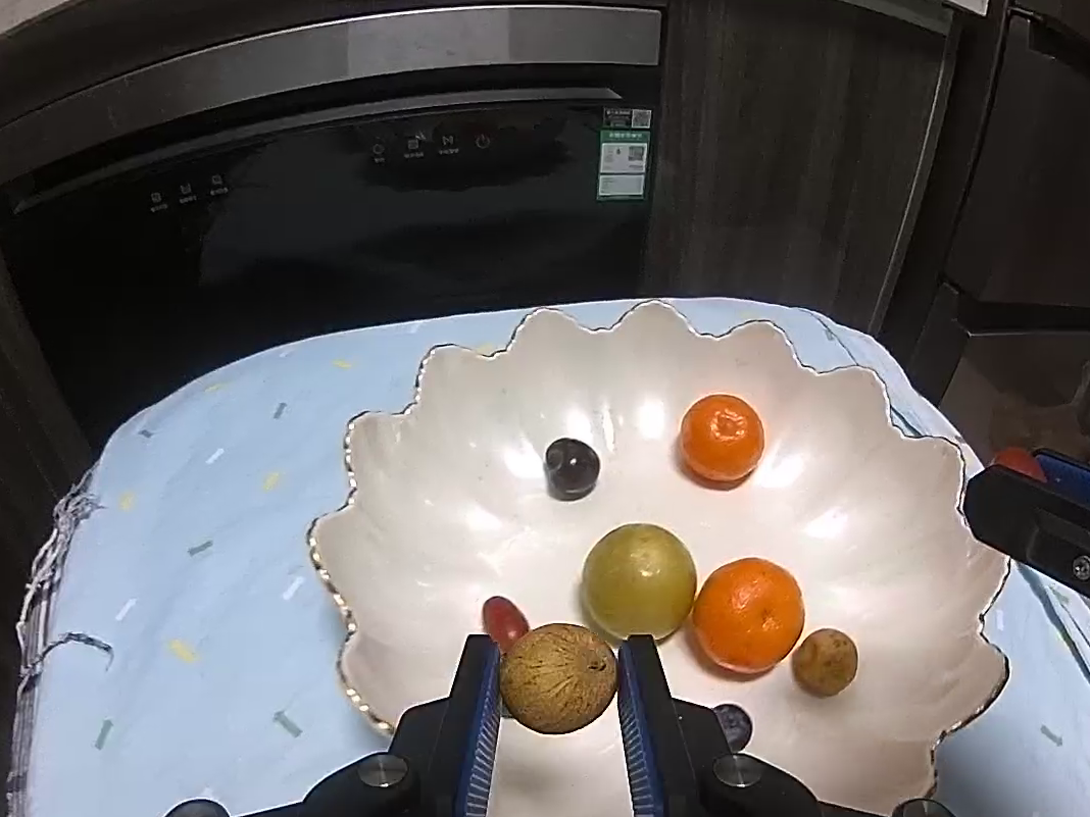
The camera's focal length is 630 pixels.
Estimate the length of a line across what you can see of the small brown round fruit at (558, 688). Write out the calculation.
True span ≈ 2.1 cm
Edge pixels: (558, 623), (558, 733)
Span in the image = 733 - 623 = 110 px
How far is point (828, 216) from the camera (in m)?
0.56
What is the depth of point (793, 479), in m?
0.32
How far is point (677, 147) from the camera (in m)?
0.47
